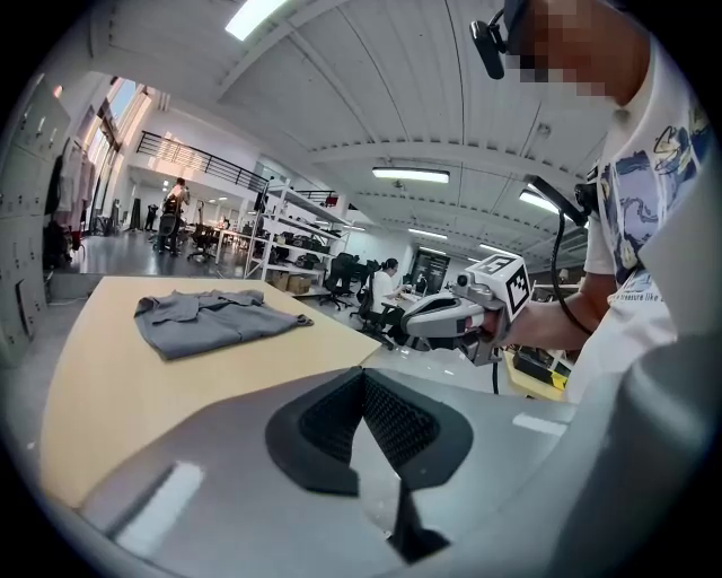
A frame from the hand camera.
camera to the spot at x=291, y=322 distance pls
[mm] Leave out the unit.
628

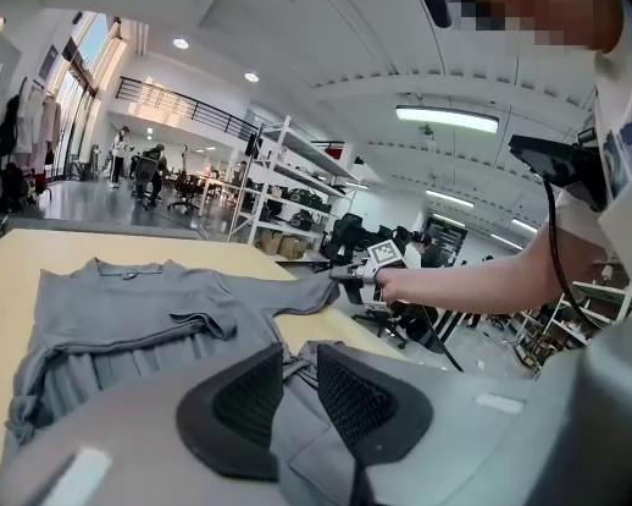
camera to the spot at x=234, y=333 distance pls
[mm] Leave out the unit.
303

